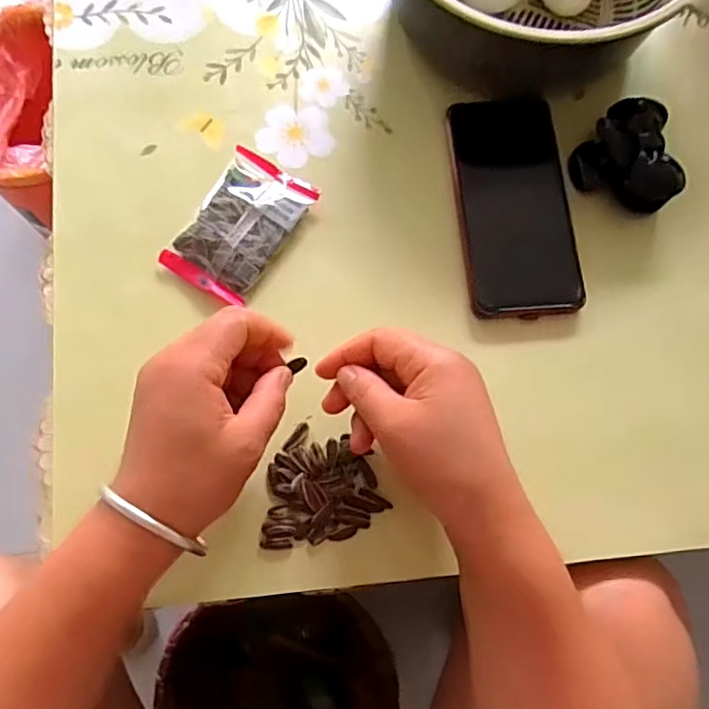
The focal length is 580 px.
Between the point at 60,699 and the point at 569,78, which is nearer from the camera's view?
the point at 60,699

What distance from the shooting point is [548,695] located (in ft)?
0.91

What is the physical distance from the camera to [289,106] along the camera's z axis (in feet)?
1.49

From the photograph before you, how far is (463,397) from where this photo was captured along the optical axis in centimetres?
29.6

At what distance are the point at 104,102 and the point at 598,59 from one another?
36.7cm

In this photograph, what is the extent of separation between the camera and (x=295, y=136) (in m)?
0.45

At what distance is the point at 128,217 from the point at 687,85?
1.414ft

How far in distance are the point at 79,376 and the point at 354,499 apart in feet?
0.64

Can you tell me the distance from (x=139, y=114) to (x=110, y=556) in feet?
1.10

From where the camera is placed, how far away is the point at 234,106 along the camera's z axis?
1.482 feet

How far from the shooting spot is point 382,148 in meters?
0.45

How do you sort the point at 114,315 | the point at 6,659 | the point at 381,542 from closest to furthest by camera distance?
the point at 6,659, the point at 381,542, the point at 114,315

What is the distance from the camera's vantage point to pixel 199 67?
46.3 centimetres

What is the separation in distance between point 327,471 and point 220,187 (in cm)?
20.9

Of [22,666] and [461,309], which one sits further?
[461,309]

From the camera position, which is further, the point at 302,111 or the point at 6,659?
the point at 302,111

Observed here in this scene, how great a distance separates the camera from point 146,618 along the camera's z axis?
0.74 metres

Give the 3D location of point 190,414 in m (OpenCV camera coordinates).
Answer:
(-0.078, 0.029, 0.267)

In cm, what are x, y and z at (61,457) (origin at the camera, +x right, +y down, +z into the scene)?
(-18.7, 6.6, 35.4)

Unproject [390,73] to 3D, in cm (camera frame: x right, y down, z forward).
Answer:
(2.5, -21.0, 46.6)

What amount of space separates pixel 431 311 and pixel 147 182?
22.5cm

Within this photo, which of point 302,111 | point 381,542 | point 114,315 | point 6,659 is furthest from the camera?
point 302,111

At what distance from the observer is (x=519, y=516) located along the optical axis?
28.3cm
